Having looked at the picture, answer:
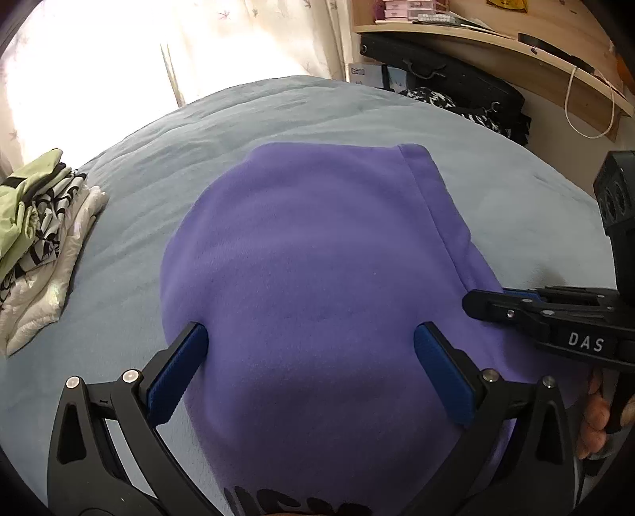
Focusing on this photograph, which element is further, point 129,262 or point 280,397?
point 129,262

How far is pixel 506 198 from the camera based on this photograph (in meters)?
0.25

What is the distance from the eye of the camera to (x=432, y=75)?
0.79 metres

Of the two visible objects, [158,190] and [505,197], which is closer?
[505,197]

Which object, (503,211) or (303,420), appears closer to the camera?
(303,420)

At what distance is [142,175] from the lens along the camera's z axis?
42.4cm

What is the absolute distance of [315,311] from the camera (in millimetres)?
106

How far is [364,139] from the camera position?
1.244 feet

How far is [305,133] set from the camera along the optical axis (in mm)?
420

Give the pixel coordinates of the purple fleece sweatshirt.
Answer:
(317, 277)

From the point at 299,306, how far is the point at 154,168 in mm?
515

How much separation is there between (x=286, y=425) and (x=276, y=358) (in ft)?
0.12

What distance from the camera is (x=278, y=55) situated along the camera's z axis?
1075 mm

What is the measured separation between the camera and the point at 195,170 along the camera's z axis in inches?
15.18

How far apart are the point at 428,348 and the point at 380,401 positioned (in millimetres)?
34

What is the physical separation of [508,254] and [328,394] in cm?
22.1

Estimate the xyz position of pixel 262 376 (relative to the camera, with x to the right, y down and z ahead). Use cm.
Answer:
(-2.1, 5.2, 9.1)

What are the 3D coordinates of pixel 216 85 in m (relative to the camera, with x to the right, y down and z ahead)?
(-0.553, -0.951, 1.075)
